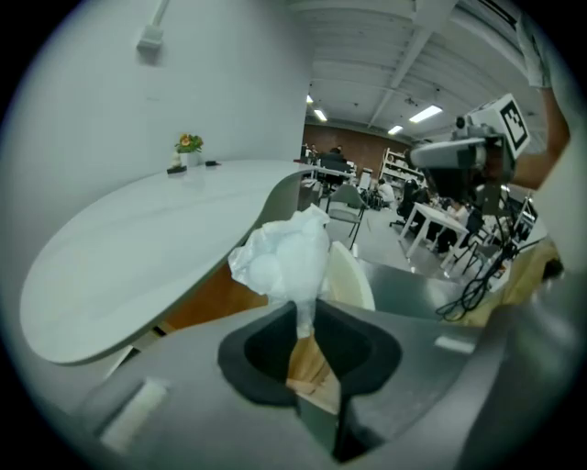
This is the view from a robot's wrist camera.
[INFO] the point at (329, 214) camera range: 171.7 cm
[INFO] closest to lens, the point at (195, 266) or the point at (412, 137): the point at (195, 266)
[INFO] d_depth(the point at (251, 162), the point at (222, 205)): 50.3 cm
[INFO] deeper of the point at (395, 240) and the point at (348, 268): the point at (395, 240)
